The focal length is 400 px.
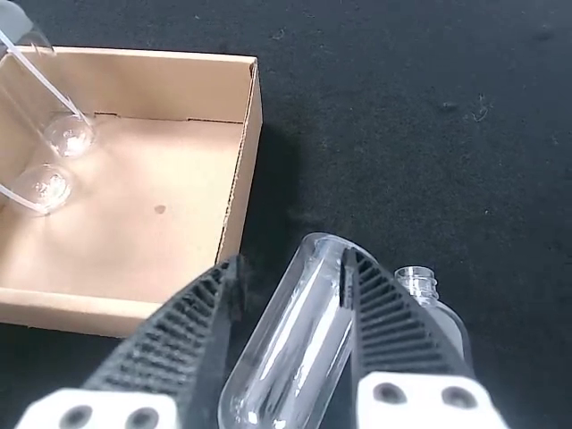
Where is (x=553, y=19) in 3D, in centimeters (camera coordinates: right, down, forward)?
(20.7, -14.5, 30.7)

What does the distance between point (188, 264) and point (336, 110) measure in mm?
142

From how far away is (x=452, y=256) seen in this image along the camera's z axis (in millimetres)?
219

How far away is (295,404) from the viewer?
171 mm

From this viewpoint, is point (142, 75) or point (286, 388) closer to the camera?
point (286, 388)

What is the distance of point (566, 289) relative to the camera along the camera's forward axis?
20.6 cm

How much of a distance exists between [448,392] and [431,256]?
147mm

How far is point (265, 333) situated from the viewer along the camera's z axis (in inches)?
7.46

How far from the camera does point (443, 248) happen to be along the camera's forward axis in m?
0.221

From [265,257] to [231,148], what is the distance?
0.075 meters

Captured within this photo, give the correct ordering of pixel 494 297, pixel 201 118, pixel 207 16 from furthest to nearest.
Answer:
pixel 207 16 > pixel 201 118 > pixel 494 297

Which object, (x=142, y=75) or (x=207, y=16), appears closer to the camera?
(x=142, y=75)

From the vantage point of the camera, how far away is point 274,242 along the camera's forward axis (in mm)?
227

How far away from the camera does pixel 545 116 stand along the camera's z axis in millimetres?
262

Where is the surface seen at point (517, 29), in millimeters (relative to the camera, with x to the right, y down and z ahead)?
(177, -136, 304)

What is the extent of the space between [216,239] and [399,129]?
0.138m

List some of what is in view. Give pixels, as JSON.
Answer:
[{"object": "clear bottle", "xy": [287, 349]}]

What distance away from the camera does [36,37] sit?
211 millimetres
